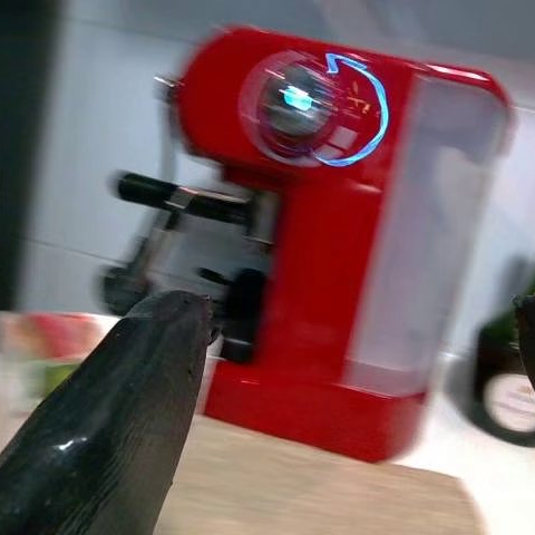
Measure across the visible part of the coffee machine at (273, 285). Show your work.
True size: about 27.5 cm
Edge pixels: (232, 423), (347, 47)
Size in the image = sqrt((347 - 232)^2 + (423 - 47)^2) = 393 px
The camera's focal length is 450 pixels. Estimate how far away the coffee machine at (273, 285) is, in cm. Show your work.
Depth = focal length * true size / size in the image = 450 * 27.5 / 393 = 31.5 cm
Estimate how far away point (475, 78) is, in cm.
29.8
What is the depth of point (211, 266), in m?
0.539
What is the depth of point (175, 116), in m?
0.326
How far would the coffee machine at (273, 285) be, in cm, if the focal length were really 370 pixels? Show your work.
Depth = focal length * true size / size in the image = 370 * 27.5 / 393 = 25.9 cm
